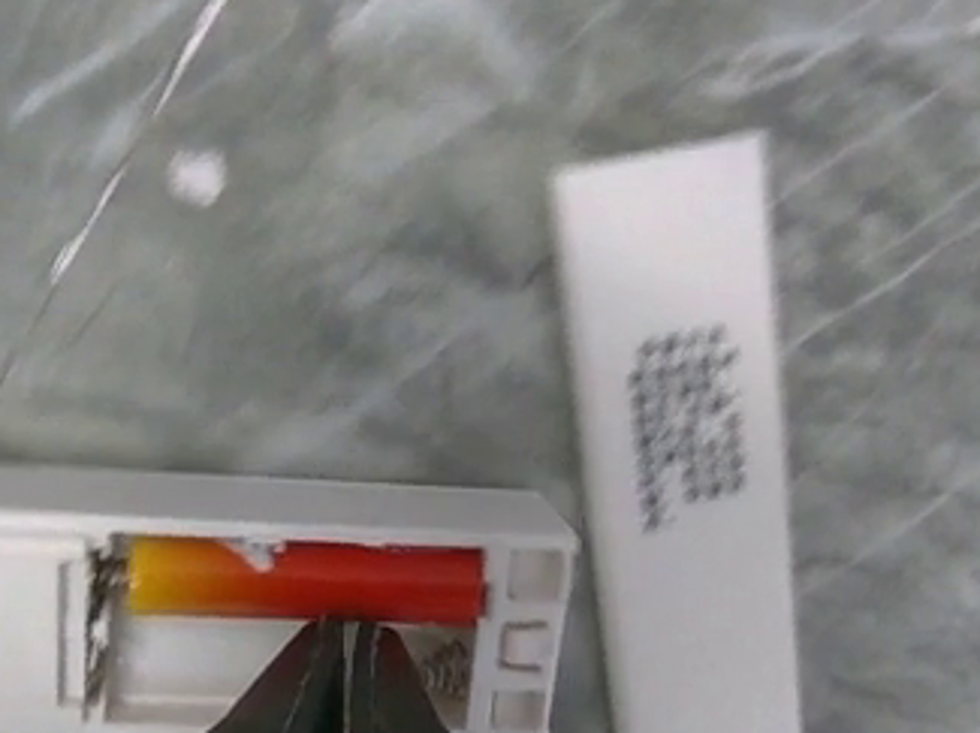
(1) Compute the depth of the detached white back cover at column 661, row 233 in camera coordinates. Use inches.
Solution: The depth is 6.0 inches.
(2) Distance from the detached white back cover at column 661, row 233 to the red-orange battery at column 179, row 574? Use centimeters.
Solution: Just about 7.5 centimeters.
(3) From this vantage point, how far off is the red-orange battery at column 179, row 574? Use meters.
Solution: Roughly 0.139 meters.
